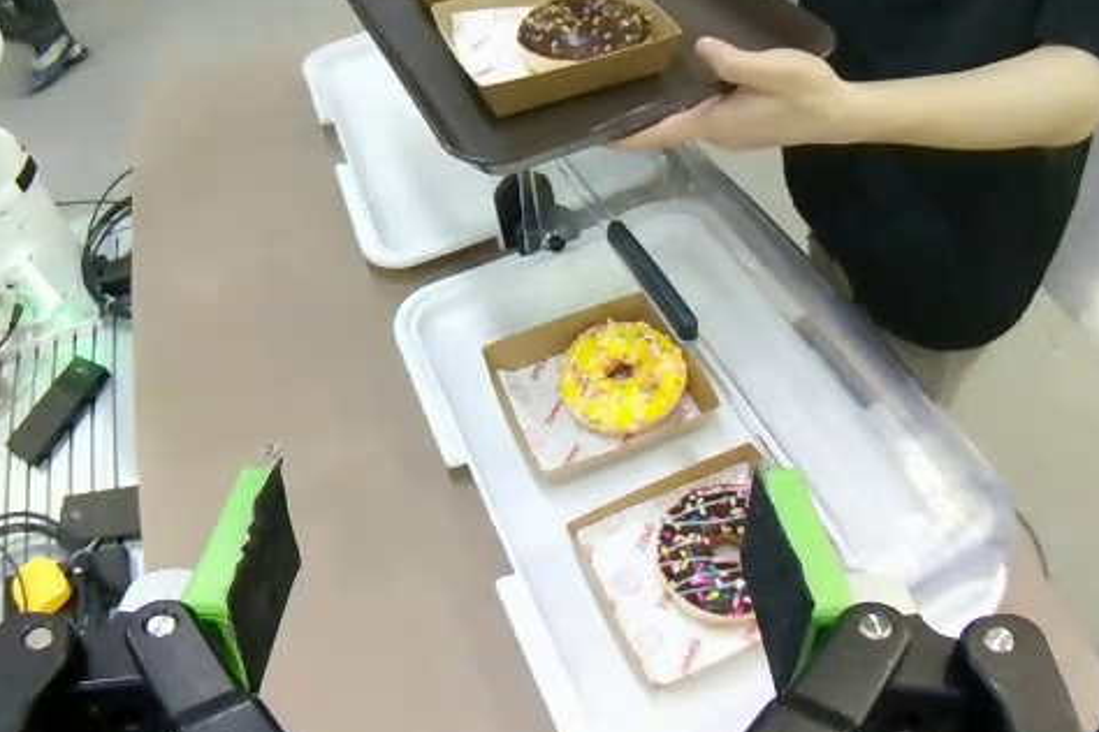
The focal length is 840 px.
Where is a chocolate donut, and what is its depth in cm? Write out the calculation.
Pixel: (566, 26)
Edge pixels: (520, 27), (652, 27)
Size in pixels = 652 - 520 = 132 px
Physical size ≈ 9.1 cm
Depth = focal length * physical size / size in pixels = 840 * 9.1 / 132 = 57.9 cm
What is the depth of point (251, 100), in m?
1.063
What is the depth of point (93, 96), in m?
2.977
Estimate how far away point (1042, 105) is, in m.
0.462
